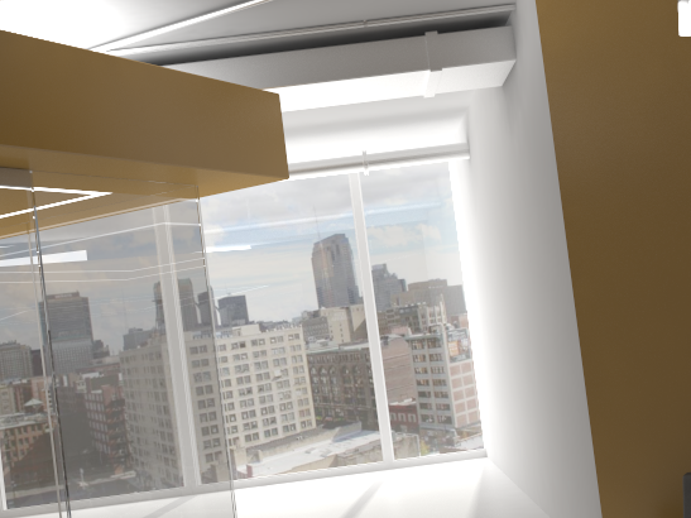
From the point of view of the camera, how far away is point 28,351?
7.17 m

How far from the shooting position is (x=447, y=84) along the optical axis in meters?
10.1

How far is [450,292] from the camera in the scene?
640 inches

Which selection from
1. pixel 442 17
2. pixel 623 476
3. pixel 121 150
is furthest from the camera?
pixel 442 17

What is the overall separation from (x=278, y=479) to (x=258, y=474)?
1.00 feet

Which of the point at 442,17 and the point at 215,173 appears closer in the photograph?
the point at 215,173

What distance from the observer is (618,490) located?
8.00 m

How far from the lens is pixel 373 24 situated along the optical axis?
30.3ft

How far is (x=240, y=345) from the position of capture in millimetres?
16256

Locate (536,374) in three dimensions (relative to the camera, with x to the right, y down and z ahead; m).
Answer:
(1.79, 1.09, 10.44)

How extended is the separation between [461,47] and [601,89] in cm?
176

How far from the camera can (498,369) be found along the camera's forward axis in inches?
528

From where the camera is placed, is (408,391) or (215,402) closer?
(215,402)

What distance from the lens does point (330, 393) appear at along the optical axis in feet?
53.1

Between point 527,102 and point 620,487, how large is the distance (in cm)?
321

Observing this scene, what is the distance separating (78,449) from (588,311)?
146 inches

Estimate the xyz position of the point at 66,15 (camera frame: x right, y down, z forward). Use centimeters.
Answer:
(-201, -175, 824)

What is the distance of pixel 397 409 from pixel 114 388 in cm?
881

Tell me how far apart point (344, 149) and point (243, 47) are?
18.9ft

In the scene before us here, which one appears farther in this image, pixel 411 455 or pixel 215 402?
pixel 411 455

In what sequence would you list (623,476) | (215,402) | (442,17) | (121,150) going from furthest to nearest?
(442,17)
(215,402)
(623,476)
(121,150)

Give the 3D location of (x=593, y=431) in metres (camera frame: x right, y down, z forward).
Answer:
(1.81, 1.26, 8.10)

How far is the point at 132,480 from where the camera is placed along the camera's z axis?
25.5ft
